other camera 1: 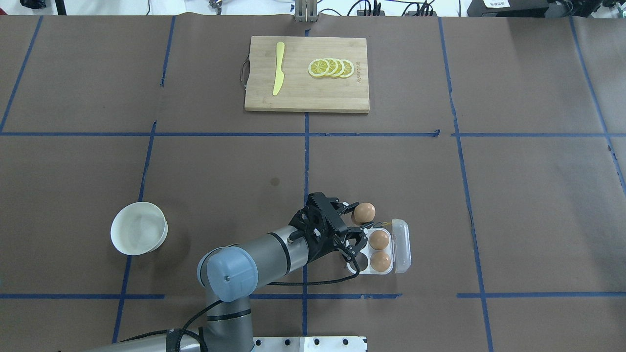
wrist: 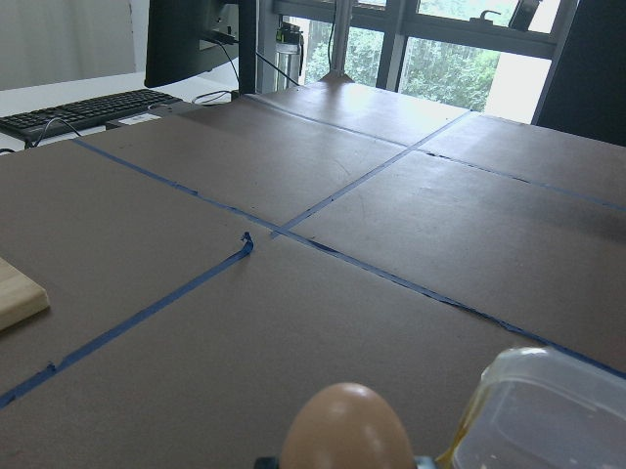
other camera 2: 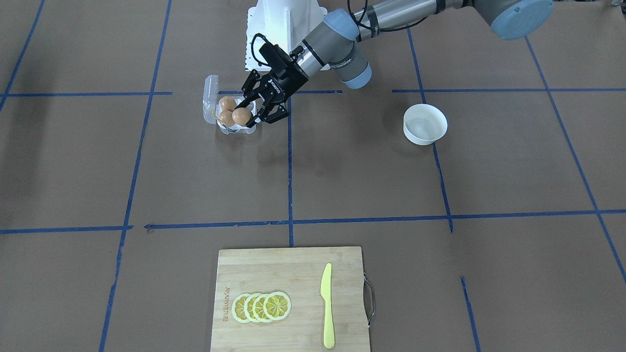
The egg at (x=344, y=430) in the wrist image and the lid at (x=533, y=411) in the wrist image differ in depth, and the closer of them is the egg.
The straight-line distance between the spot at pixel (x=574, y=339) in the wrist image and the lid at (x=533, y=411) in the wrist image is 6.8 inches.
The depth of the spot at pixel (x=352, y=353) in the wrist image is 14.3 inches.
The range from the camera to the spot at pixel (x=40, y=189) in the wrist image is 21.7 inches.
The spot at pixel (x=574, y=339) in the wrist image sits 16.0 inches from the camera.
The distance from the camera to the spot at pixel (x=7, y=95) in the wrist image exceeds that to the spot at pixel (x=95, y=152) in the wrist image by 19.7 inches.
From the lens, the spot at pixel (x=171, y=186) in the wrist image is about 23.4 inches away.
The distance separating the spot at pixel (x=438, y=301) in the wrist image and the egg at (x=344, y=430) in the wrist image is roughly 12.2 inches.
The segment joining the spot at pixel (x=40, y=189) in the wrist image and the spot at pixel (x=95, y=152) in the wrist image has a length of 5.3 inches.
